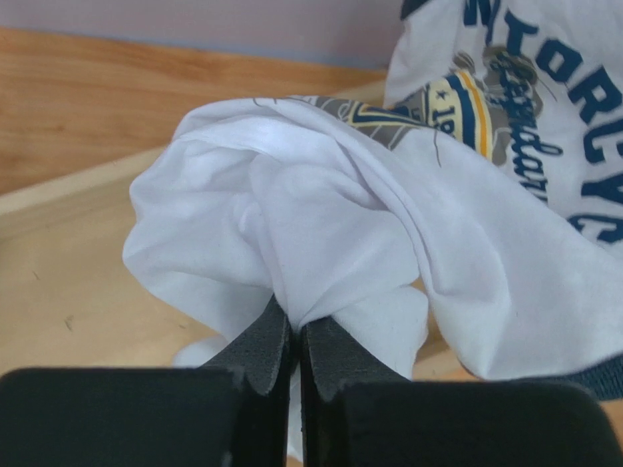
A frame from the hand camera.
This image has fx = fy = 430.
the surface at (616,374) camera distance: 5.9in
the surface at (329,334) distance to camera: 3.8in
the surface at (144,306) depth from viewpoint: 13.8in
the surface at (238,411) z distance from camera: 1.4in
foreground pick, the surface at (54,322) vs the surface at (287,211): The surface at (287,211)
